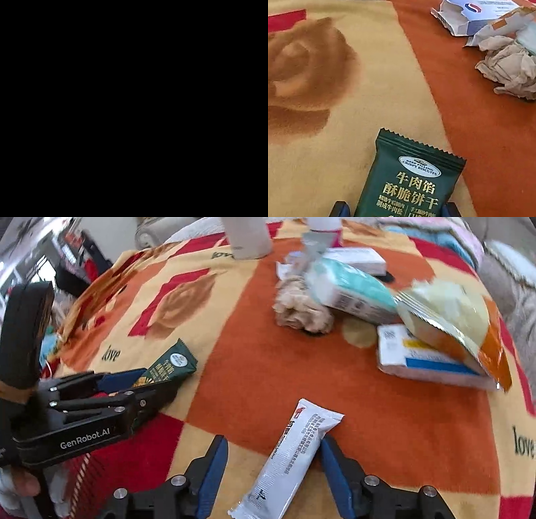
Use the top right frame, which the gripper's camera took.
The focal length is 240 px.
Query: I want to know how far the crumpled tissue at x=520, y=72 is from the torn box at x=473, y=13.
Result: About 0.092 m.
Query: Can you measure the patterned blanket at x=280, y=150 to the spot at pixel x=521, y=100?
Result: Somewhere around 0.184 m.
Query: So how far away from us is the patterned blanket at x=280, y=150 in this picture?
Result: I'd say 0.131 m.
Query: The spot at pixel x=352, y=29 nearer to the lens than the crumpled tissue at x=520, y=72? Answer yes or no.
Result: No.
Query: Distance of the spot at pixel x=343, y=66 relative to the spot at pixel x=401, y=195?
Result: 0.111 m
